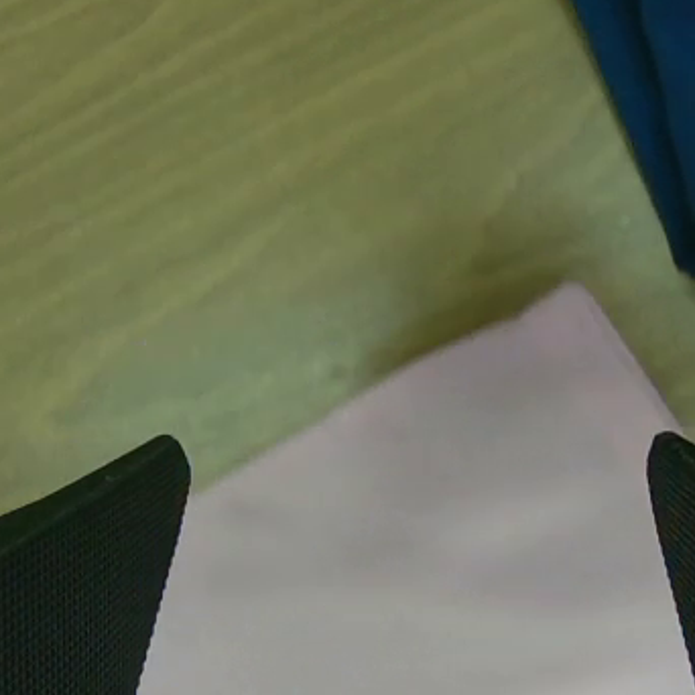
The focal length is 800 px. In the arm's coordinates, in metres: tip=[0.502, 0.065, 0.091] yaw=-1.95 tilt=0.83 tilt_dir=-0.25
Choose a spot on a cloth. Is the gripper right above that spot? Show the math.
Cloth: at (419, 635)
Going straight down, the gripper lands at: (457, 406)
Gap right in the picture: about -0.012 m
Gap up in the picture: about -0.067 m
Picture right, in the arm's axes = (cos(yaw), sin(yaw)) = (cos(-1.95), sin(-1.95)) = (-0.370, -0.929)
Picture up, in the arm's axes = (-sin(yaw), cos(yaw)) = (0.929, -0.370)
Move = gap right * picture right + gap up * picture up = -0.012 * (-0.370, -0.929) + (-0.067) * (0.929, -0.370) = (-0.058, 0.036) m
Target = tip + move = (0.502, 0.065) + (-0.058, 0.036) = (0.444, 0.101) m
Length of the move = sqrt((-0.058)^2 + 0.036^2) = 0.068 m
Lined up (within 0.02 m)? 0.068 >= 0.02, so no
